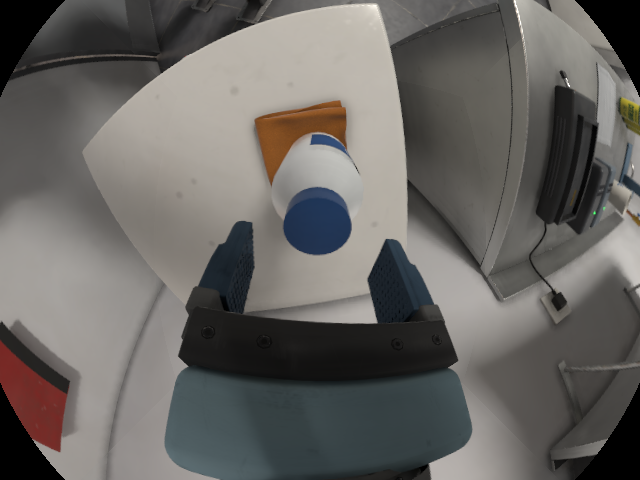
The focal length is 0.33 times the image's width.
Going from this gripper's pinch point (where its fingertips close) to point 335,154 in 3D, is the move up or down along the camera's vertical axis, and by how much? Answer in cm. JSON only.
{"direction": "up", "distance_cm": 7.9}

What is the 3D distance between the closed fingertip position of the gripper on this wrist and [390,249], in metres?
0.045

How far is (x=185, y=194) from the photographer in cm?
30.4

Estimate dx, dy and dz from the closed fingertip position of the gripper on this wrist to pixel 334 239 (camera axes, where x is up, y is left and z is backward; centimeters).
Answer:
(0.9, -1.2, -1.8)

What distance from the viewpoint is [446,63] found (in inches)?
12.21

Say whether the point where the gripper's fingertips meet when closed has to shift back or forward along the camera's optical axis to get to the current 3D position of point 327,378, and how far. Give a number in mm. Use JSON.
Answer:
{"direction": "back", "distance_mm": 81}

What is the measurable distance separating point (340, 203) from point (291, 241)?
44mm

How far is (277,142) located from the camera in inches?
10.17

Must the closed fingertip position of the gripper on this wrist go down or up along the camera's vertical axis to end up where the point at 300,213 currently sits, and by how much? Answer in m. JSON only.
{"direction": "up", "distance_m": 0.026}

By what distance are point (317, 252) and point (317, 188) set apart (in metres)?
0.047

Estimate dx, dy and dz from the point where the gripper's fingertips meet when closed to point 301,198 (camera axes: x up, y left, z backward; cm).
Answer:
(3.6, 1.0, -0.3)

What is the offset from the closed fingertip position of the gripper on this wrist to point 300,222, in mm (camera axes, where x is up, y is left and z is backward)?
(20, 11, -9)

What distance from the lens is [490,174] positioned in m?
0.329

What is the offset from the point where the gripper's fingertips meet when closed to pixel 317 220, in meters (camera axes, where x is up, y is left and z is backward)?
(0.022, 0.000, -0.008)

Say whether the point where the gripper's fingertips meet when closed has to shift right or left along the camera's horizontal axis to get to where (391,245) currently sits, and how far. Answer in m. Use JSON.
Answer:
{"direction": "right", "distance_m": 0.044}

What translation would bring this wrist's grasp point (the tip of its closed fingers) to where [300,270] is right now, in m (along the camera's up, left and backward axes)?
(-0.053, 0.037, -0.291)

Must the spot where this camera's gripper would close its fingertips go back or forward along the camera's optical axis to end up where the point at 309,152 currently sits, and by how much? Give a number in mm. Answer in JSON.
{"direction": "forward", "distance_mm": 30}

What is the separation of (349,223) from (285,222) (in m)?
0.043

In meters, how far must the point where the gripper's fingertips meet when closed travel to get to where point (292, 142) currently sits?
0.199

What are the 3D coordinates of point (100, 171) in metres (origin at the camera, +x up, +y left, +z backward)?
(0.140, 0.448, -0.245)
